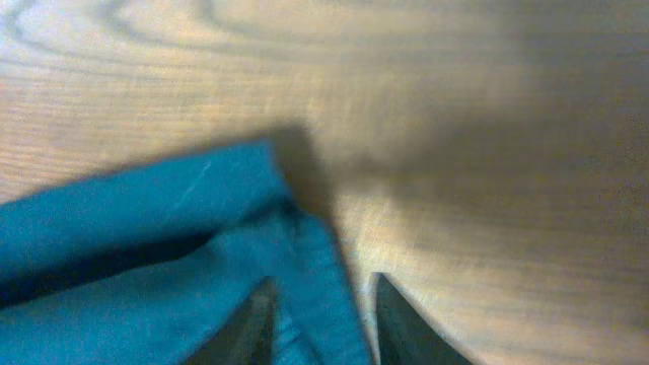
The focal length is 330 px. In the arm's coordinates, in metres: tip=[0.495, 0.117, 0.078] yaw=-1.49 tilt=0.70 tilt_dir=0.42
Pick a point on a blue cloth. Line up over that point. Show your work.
Blue cloth: pixel (140, 248)
Spot straight below the gripper: (364, 280)
Offset right in the picture ~ -0.141 m
Offset up in the picture ~ 0.016 m
Picture right, in the arm's axes = (cos(yaw), sin(yaw)) = (cos(-1.49), sin(-1.49)) = (0.081, -0.997)
Picture up, in the arm's axes = (-sin(yaw), cos(yaw)) = (0.997, 0.081)
Move = offset right * picture right + offset up * picture up = -0.141 * (0.081, -0.997) + 0.016 * (0.997, 0.081) = (0.005, 0.142) m
Target = tip + move = (0.495, 0.117) + (0.005, 0.142) = (0.500, 0.259) m
Length of the move = sqrt(0.005**2 + 0.142**2) = 0.142 m
Lined up before the move (within 0.02 m)? 0.142 >= 0.02, so no
